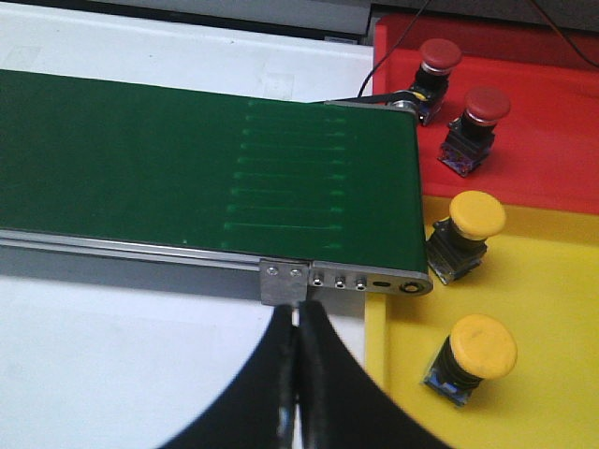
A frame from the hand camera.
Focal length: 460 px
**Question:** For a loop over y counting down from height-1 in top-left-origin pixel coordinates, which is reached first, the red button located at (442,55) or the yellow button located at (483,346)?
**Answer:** the yellow button

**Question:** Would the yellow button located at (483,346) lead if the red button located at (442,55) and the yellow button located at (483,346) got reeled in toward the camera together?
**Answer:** yes

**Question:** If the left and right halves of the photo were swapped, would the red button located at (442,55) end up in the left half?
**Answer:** yes

